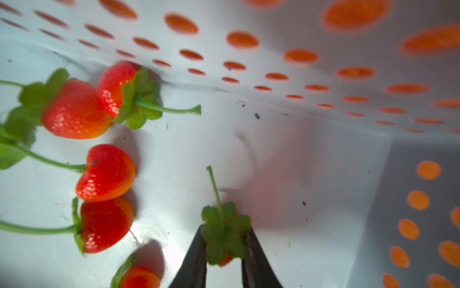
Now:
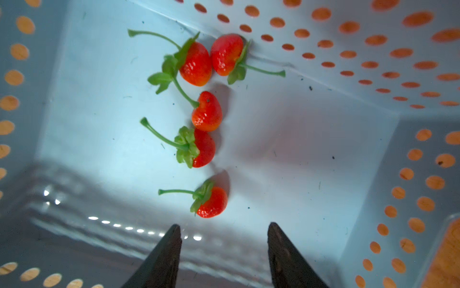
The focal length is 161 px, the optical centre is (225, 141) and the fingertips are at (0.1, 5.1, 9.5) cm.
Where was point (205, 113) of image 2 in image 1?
[95, 179]
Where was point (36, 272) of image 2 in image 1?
out of view
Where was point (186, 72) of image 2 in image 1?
[56, 127]
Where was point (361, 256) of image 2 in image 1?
out of view
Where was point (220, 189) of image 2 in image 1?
[142, 274]
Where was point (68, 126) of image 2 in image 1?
out of view
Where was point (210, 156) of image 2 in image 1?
[123, 229]
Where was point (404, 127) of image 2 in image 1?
[399, 152]
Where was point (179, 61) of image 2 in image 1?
[34, 117]
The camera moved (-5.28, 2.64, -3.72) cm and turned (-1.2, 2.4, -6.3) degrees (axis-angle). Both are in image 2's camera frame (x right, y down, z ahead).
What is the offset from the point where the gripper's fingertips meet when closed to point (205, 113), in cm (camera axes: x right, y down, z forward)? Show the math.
Match in image 1: (95, 179)
Lens distortion: small
Corrected for the turn = (95, 179) rotated by (1.2, -2.4, 6.3) degrees = (81, 161)
Parallax in x = 81 - 205 = -124 px
Pixels from centre = 81 - 225 = -144 px
Depth = (focal length * move right - pixels from centre * move ahead) / parallax = (161 * (-5.28) - (-144) * (-3.72)) / (-124) = (-850.08 - 535.68) / (-124) = -1385.76 / (-124) = 11.2 cm
Right of the camera = (x - centre x) * depth / focal length = (205 - 225) * 11.2 / 161 = -1.4 cm
Down from the camera = (y - centre y) * depth / focal length = (113 - 141) * 11.2 / 161 = -1.9 cm
From the fingertips = (right, down, depth) - fingertips = (-1.4, -1.9, 11.2) - (0.1, 5.1, 9.5) = (-1.5, -7.0, 1.7) cm
Between the fingers? no
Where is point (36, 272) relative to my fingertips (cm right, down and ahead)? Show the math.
Match in image 1: out of view, so can't triangulate
Depth by eye: about 11.3 cm
Right of the camera: about -13.3 cm
Down from the camera: about 8.6 cm
From the fingertips = (right, down, depth) - fingertips = (-13.3, 8.6, 11.3) - (0.1, 5.1, 9.5) = (-13.4, 3.5, 1.8) cm
Between the fingers? no
